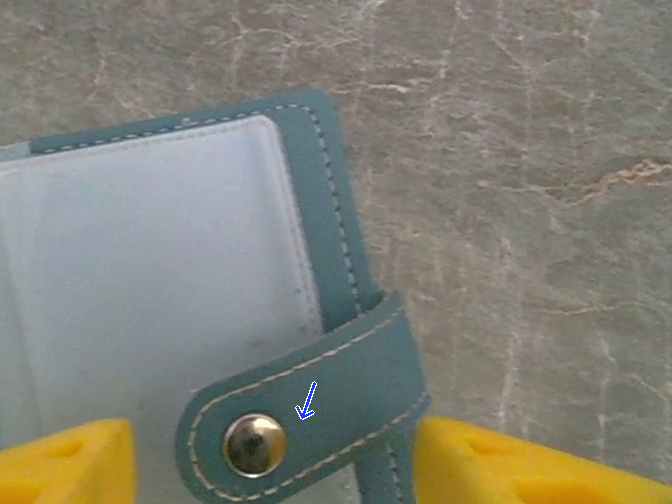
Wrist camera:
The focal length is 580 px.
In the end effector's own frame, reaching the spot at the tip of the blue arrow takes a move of 5 mm to the right, 3 mm up and 3 mm forward.
